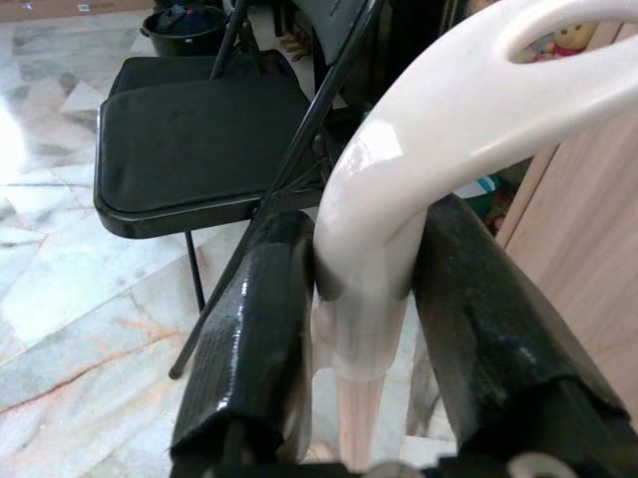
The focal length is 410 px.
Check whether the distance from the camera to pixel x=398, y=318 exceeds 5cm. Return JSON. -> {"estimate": true}
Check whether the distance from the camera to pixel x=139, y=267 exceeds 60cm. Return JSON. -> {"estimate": true}
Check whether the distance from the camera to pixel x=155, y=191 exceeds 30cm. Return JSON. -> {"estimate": true}
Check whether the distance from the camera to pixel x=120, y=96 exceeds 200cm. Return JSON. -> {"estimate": false}
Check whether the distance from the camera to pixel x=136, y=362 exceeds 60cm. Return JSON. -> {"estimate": true}
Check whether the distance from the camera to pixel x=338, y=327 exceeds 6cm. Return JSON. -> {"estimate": true}
